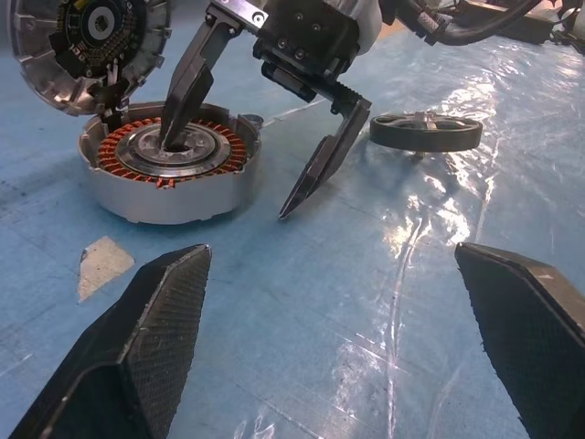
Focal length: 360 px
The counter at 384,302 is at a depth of 16.8 centimeters.
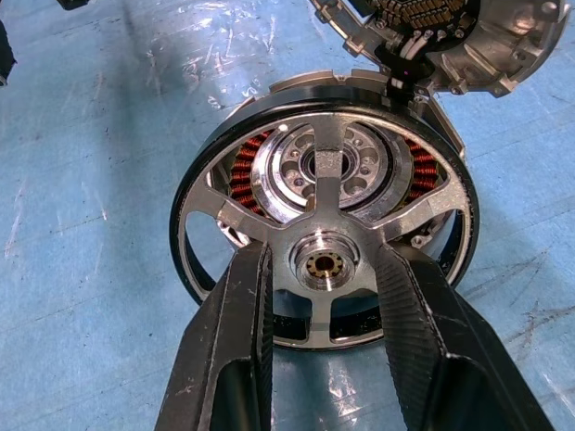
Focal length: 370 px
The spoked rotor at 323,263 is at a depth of 10.4 centimeters.
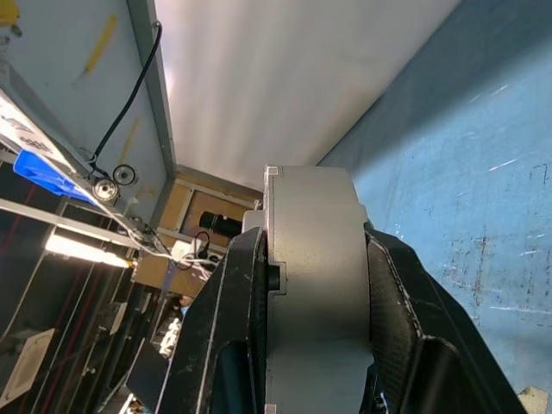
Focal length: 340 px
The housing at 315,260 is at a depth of 8.4 centimeters.
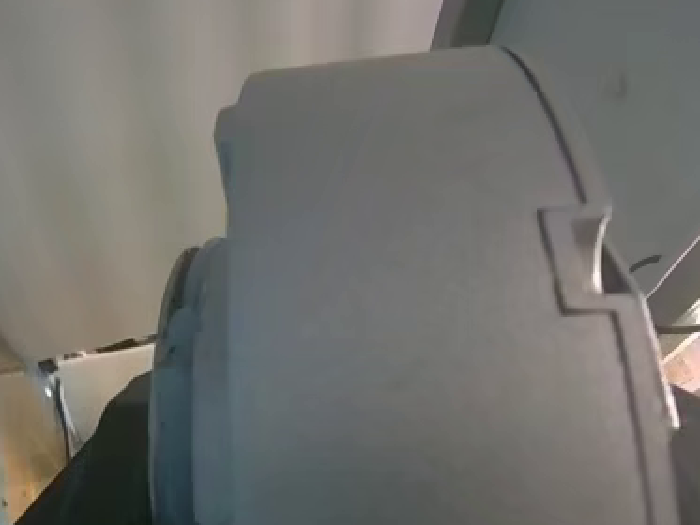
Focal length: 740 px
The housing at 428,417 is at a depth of 6.1 centimeters.
